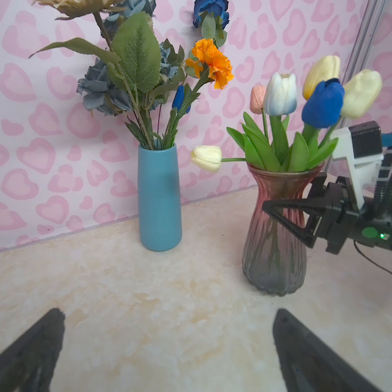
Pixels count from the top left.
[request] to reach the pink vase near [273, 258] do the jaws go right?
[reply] yes
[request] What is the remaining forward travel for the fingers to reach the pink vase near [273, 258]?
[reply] 8.4 inches
